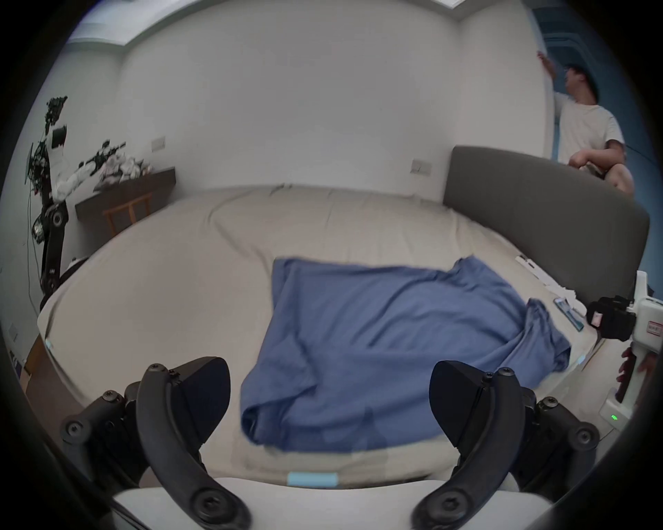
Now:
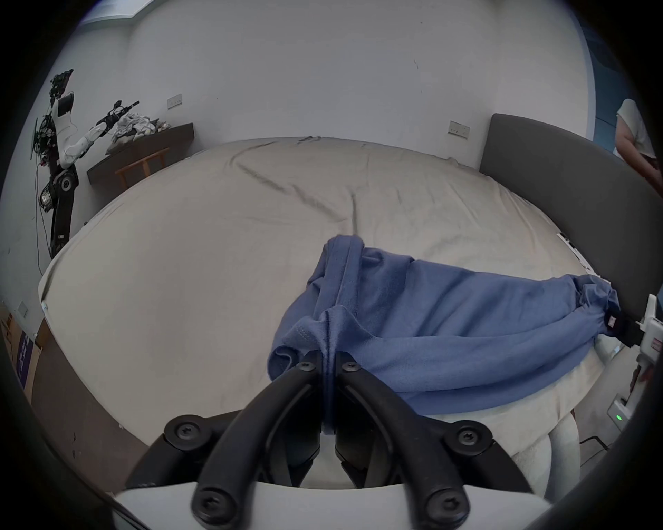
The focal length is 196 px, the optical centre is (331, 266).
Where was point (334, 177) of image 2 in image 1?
[295, 238]
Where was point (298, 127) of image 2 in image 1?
[271, 175]
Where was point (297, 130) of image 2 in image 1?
[271, 178]
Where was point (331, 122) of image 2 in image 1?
[301, 170]
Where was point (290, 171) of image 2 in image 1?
[259, 232]
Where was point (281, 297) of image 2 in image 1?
[248, 349]
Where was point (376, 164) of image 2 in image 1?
[336, 217]
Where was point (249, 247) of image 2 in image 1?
[225, 311]
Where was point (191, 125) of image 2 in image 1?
[173, 170]
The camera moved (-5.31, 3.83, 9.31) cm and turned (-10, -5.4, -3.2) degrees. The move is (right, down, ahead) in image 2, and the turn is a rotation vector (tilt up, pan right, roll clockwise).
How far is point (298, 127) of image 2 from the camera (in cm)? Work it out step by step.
Match in image 1: (271, 175)
Lens distortion: too large to triangulate
Depth ~ 110.6 cm
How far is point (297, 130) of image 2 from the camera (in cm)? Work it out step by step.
Match in image 1: (271, 178)
Lens distortion: too large to triangulate
Depth ~ 112.3 cm
